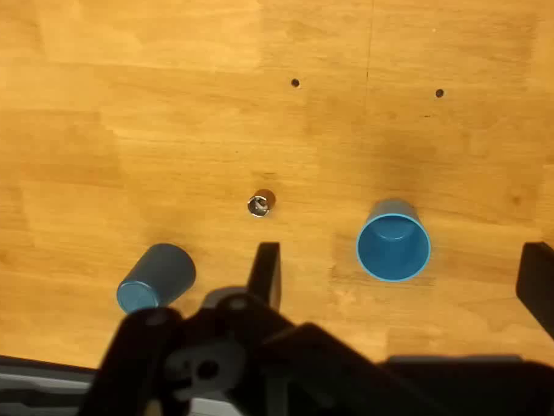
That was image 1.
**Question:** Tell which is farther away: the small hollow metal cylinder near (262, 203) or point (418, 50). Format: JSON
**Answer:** {"result": "small hollow metal cylinder near (262, 203)"}

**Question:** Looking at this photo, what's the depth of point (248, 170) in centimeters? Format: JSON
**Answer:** {"result_cm": 55.4}

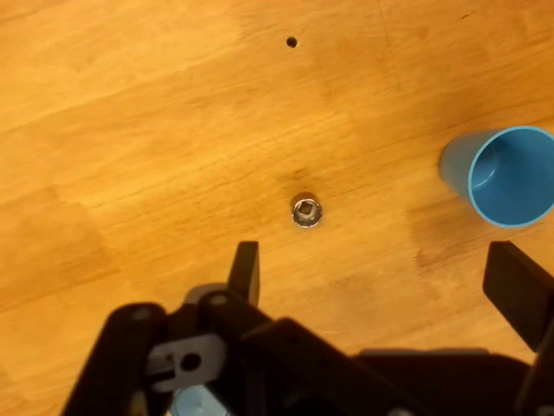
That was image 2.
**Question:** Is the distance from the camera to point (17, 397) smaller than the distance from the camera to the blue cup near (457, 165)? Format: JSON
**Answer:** {"result": false}

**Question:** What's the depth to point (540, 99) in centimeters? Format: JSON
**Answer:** {"result_cm": 37.0}

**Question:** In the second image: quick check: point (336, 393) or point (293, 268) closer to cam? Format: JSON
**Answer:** {"result": "point (336, 393)"}

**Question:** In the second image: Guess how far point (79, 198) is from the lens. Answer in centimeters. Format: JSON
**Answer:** {"result_cm": 39.6}

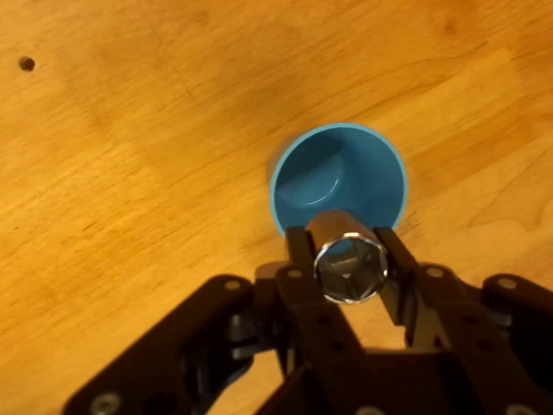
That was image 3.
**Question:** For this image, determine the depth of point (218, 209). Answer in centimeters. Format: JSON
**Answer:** {"result_cm": 30.5}

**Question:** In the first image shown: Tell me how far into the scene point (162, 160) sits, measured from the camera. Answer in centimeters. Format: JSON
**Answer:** {"result_cm": 58.0}

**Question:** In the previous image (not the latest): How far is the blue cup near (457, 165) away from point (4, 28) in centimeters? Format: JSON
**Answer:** {"result_cm": 38.7}

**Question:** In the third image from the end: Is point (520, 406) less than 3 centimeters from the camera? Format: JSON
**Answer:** {"result": false}

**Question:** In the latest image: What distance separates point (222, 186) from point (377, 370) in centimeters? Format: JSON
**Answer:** {"result_cm": 23.3}

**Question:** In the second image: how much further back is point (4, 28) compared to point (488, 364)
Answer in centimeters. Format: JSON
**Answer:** {"result_cm": 27.1}

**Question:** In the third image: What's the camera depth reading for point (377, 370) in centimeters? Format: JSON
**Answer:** {"result_cm": 8.0}

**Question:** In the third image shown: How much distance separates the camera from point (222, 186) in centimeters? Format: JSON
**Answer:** {"result_cm": 30.1}

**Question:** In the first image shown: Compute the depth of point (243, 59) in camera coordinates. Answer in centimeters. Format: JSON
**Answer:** {"result_cm": 50.9}

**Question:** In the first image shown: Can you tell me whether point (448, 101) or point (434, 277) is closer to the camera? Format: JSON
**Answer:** {"result": "point (448, 101)"}

